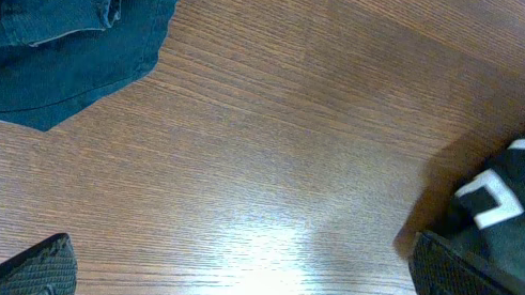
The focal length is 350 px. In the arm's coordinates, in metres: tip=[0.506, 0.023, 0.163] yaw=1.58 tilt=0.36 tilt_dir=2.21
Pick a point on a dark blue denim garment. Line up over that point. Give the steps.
Dark blue denim garment: at (50, 9)
Spot straight below the gripper: (177, 119)
Offset right in the picture ≈ -0.053 m
Offset up in the picture ≈ 0.065 m
Picture right, in the arm's axes = (cos(yaw), sin(yaw)) = (cos(1.58), sin(1.58)) = (-0.009, 1.000)
Picture up, in the arm's axes = (-sin(yaw), cos(yaw)) = (-1.000, -0.009)
Move = offset right × picture right + offset up × picture up = -0.053 × (-0.009, 1.000) + 0.065 × (-1.000, -0.009) = (-0.065, -0.054) m
Target = tip + move = (0.506, 0.023) + (-0.065, -0.054) = (0.441, -0.031) m
Distance to move = √((-0.065)² + (-0.054)²) = 0.085 m
Lined up before moving (within 0.02 m)? 0.085 ≥ 0.02, so no
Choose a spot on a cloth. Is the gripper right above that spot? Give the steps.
Cloth: at (514, 221)
Spot straight below the gripper: (177, 119)
Offset right in the picture ≈ 0.277 m
Offset up in the picture ≈ -0.094 m
Picture right, in the arm's axes = (cos(yaw), sin(yaw)) = (cos(1.58), sin(1.58)) = (-0.009, 1.000)
Picture up, in the arm's axes = (-sin(yaw), cos(yaw)) = (-1.000, -0.009)
Move = offset right × picture right + offset up × picture up = 0.277 × (-0.009, 1.000) + (-0.094) × (-1.000, -0.009) = (0.092, 0.278) m
Target = tip + move = (0.506, 0.023) + (0.092, 0.278) = (0.598, 0.301) m
Distance to move = √(0.092² + 0.278²) = 0.293 m
Lined up (within 0.02 m)? 0.293 ≥ 0.02, so no
